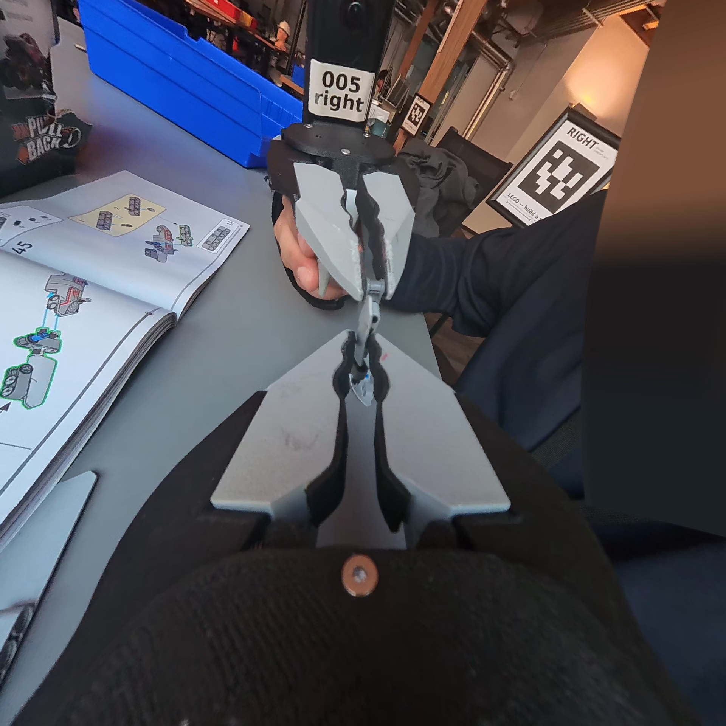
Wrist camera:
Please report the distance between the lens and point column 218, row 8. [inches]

131.4 inches

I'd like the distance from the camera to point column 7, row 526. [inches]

4.3 inches

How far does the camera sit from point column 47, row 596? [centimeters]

10.4 centimeters

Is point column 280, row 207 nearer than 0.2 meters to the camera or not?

no

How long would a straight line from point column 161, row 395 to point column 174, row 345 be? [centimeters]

4.1 centimeters

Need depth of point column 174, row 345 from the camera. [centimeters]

19.7 centimeters

